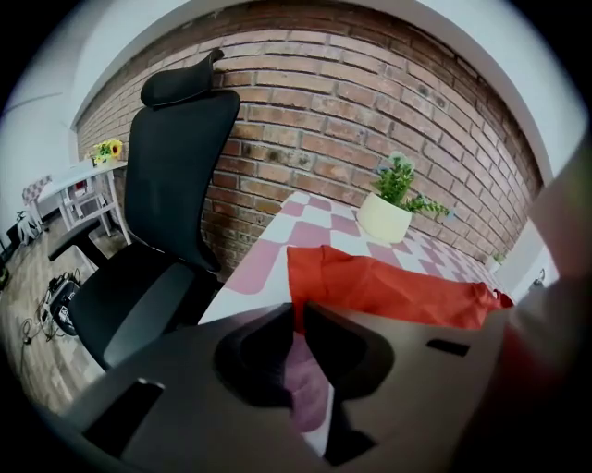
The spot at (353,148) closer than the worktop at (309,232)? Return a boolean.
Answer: False
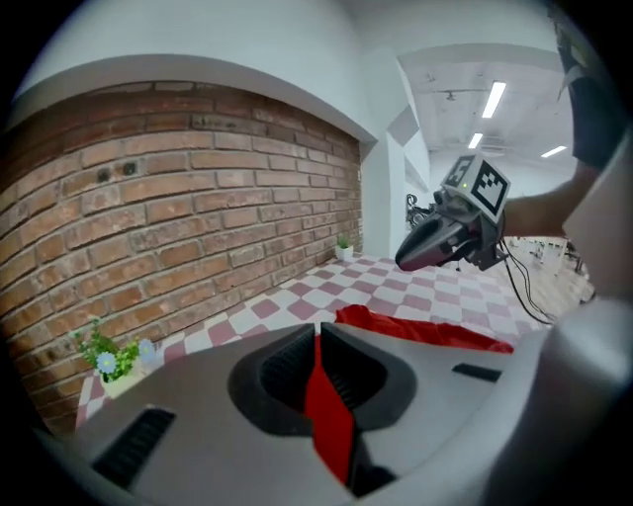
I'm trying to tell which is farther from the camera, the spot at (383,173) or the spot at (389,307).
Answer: The spot at (383,173)
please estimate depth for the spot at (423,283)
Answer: 466mm
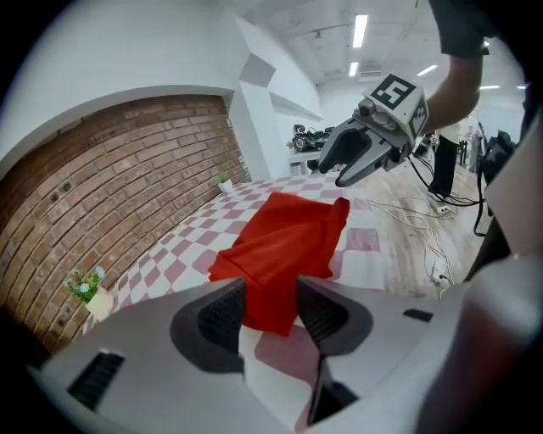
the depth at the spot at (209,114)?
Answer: 690mm
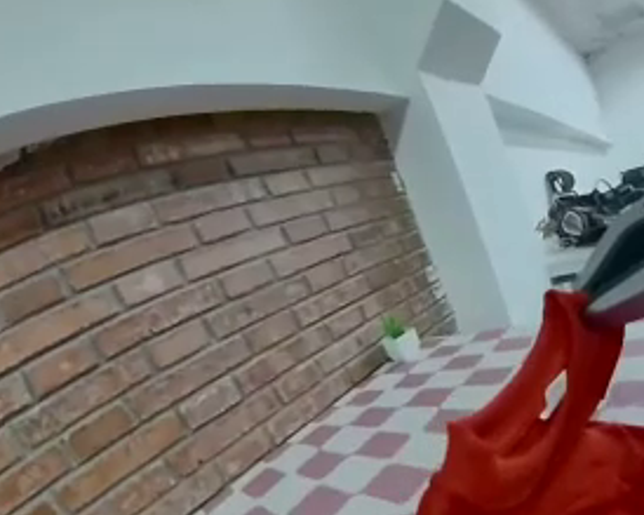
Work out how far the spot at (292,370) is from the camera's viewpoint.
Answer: 732mm
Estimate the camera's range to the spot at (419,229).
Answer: 1123mm
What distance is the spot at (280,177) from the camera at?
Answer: 870mm
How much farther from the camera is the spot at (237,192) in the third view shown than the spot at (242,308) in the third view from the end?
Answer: 299mm
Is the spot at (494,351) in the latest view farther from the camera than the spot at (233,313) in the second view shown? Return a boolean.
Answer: True
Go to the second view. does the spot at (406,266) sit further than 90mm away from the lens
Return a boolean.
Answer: True
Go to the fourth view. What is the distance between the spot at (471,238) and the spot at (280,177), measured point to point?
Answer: 554mm
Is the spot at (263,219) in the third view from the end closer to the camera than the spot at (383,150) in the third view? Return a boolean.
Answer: False
